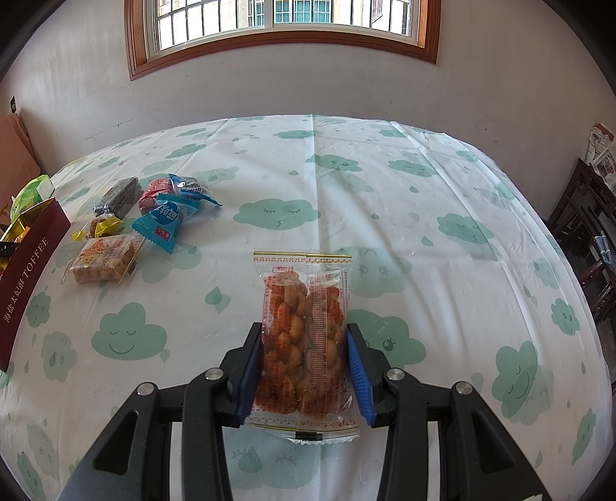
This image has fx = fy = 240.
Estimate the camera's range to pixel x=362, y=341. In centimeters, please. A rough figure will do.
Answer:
10 centimeters.
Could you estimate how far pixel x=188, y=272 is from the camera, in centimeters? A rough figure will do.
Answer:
16 centimeters.
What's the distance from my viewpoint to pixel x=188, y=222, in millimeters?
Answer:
194 millimeters.
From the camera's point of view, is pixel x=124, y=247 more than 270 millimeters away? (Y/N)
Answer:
N.
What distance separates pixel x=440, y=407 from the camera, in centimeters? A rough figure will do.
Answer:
6 centimeters.
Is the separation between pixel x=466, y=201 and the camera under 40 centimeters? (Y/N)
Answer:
Y.
